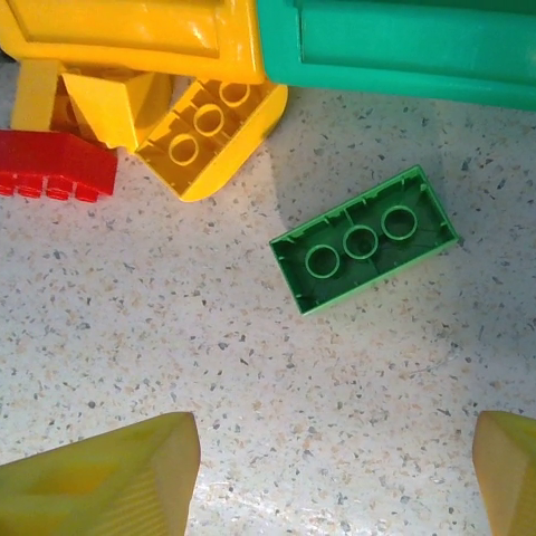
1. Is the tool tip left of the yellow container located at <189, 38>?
no
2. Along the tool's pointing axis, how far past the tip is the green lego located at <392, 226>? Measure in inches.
The green lego located at <392, 226> is 3.7 inches ahead.
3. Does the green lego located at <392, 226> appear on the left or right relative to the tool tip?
My answer: right.
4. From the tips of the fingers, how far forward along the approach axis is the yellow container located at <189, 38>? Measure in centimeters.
Around 11.8 centimeters to go.
